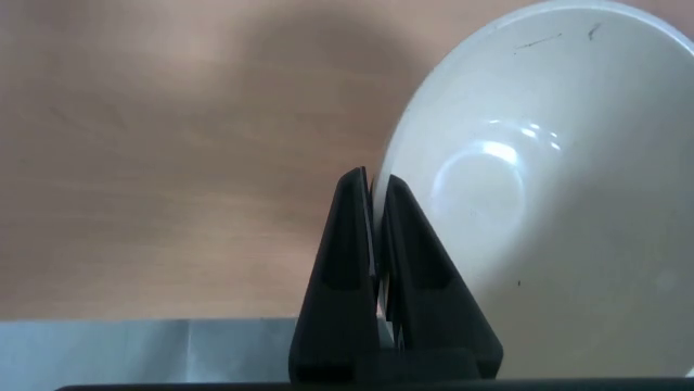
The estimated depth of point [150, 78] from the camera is 8.3 inches.
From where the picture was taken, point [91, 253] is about 7.8 inches away.
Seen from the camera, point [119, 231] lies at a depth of 7.9 inches.
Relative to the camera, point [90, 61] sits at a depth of 8.0 inches.
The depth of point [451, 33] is 9.9 inches.
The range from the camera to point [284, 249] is 8.6 inches.
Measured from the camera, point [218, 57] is 8.7 inches away.
